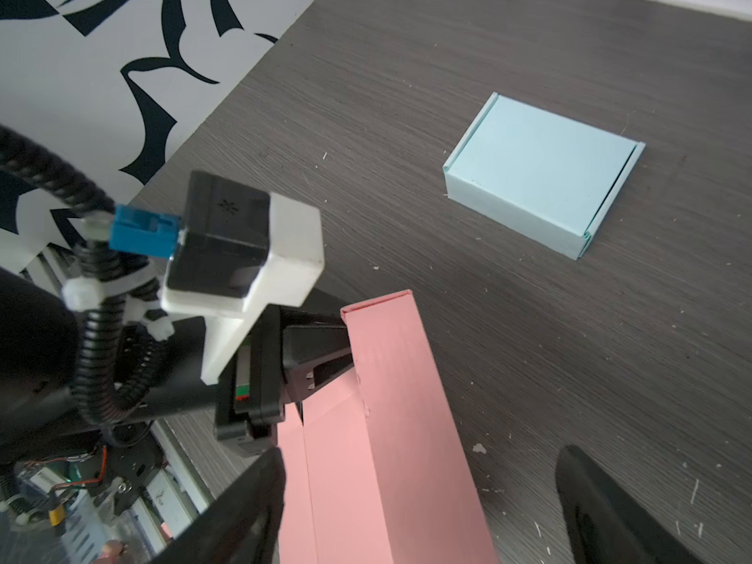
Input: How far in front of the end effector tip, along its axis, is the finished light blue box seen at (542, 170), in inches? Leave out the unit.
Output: 9.8
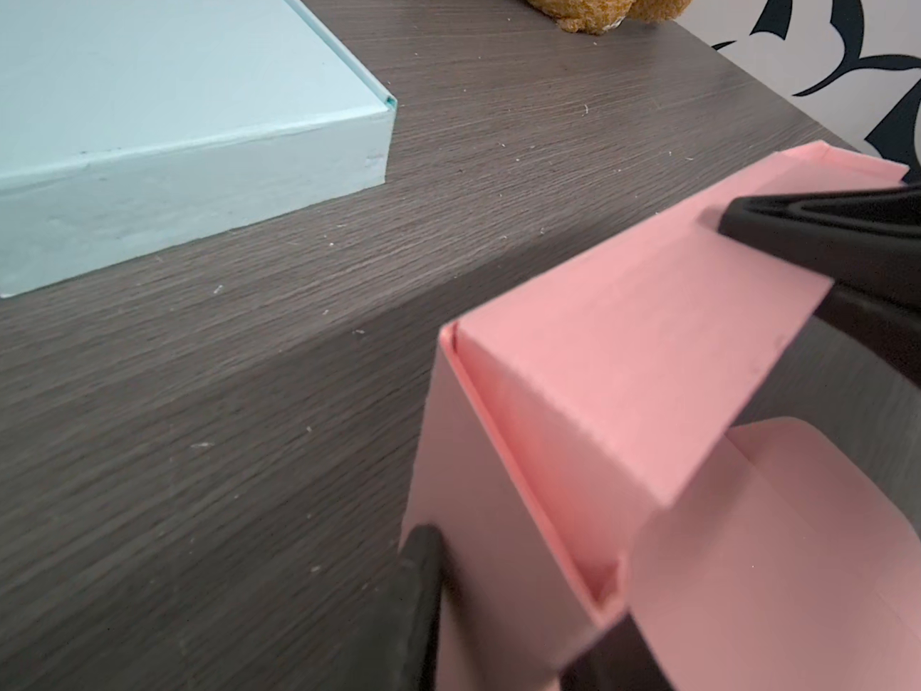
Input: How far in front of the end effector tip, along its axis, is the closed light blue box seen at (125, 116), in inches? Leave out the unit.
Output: 4.2
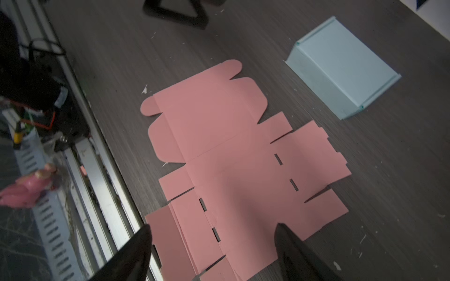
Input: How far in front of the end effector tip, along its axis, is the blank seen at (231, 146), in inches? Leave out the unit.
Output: 7.1
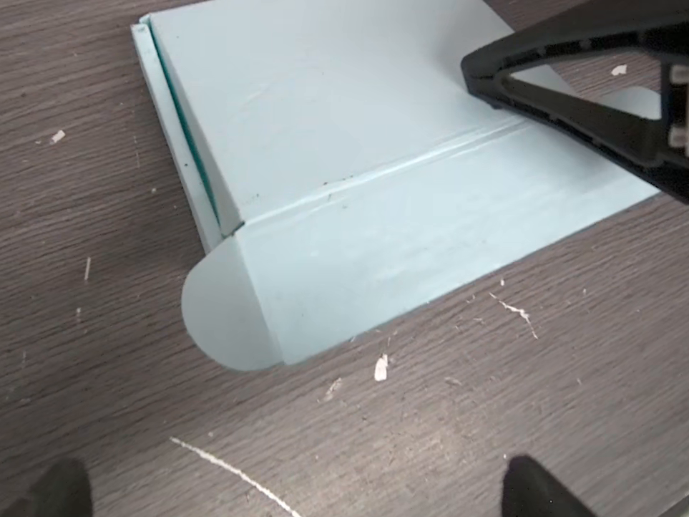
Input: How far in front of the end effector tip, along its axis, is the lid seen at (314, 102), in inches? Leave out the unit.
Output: 4.5
